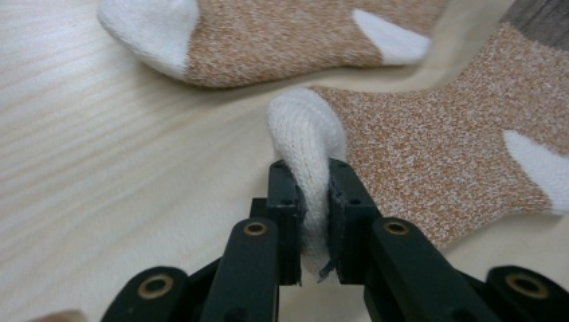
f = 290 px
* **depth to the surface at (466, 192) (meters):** 0.15
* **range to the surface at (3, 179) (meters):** 0.13
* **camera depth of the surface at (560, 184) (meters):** 0.17
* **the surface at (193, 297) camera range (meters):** 0.06
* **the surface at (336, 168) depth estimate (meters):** 0.10
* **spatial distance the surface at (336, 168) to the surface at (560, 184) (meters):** 0.16
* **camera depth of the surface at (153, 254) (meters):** 0.13
